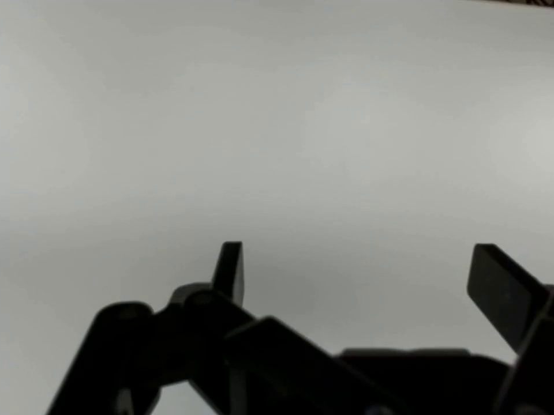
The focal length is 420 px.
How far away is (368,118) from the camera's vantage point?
1.419 feet

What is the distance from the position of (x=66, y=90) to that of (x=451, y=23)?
388 mm

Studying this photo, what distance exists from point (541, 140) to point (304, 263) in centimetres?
27.9

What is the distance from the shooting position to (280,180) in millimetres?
436

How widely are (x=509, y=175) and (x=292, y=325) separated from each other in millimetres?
279

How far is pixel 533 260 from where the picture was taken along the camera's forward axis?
456 millimetres

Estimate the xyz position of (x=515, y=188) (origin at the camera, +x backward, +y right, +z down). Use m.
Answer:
(-0.447, 0.252, -0.020)

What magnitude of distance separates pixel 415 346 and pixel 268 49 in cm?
35.1

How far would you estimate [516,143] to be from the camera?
1.447 ft

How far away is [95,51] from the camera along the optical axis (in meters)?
0.415

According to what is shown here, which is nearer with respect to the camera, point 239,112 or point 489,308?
point 489,308

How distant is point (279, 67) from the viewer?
424 millimetres

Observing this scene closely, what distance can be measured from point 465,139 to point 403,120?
0.225 ft

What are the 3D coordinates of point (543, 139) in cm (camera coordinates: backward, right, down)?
(-44.2, 27.9, -7.1)

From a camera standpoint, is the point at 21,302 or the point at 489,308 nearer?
the point at 489,308

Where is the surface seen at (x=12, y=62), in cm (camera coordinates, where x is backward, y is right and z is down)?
(-41.3, -25.6, -14.1)

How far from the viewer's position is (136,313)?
107 mm

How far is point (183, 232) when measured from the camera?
0.439 m

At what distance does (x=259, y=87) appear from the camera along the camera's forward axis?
42.5 centimetres

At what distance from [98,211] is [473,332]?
42.1 cm

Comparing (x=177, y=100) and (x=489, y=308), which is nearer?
(x=489, y=308)
